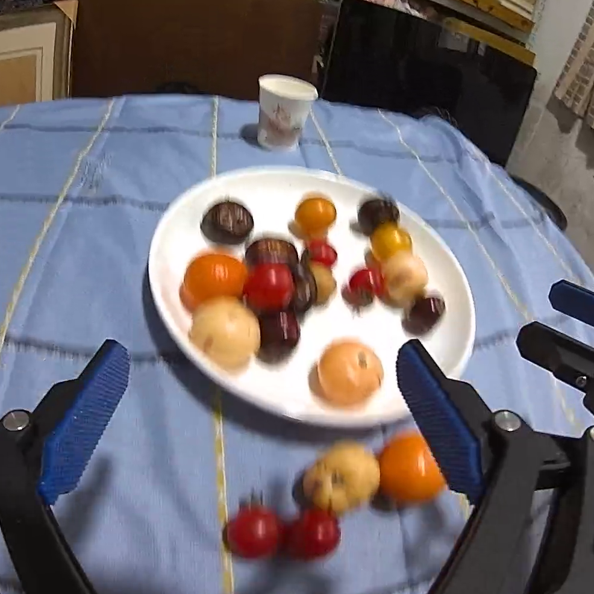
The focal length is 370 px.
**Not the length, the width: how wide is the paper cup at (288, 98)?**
About 0.061 meters across.

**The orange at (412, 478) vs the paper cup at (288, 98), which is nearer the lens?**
The orange is closest.

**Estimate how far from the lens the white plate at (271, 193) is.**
Approximately 0.355 meters.

